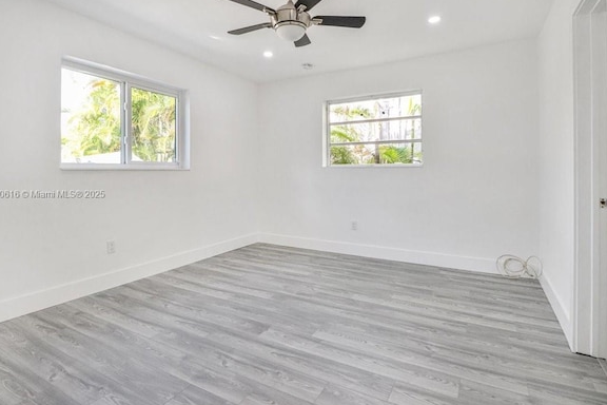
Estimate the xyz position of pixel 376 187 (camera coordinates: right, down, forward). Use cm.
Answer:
(98, -21, 412)

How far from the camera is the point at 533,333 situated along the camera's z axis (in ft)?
7.12

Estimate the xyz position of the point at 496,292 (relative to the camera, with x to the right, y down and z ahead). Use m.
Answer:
(1.82, 0.84, 2.92)

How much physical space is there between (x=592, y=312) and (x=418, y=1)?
251 centimetres

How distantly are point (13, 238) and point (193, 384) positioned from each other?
6.49 ft

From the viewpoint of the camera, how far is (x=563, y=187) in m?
2.23

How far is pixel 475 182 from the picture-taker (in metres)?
3.54

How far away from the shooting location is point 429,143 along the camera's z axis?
3769 millimetres

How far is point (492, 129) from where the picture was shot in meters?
3.41

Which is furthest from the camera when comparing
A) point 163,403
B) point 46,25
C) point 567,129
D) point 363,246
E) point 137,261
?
point 363,246

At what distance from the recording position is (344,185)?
4.35 m

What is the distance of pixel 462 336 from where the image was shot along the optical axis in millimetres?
2140

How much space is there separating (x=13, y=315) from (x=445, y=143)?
4408 mm

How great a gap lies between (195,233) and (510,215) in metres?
3.73

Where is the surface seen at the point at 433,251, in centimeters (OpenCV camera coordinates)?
(159, 59, 380)

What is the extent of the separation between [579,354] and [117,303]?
3419 mm

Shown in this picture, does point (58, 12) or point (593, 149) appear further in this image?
point (58, 12)

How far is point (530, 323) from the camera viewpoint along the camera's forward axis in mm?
2324

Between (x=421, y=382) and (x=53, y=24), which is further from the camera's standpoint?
(x=53, y=24)

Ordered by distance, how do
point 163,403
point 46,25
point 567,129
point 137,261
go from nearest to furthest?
point 163,403, point 567,129, point 46,25, point 137,261

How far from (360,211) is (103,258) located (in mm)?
2996

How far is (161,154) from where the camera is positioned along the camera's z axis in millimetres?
3739

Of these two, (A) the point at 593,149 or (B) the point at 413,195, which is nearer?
(A) the point at 593,149
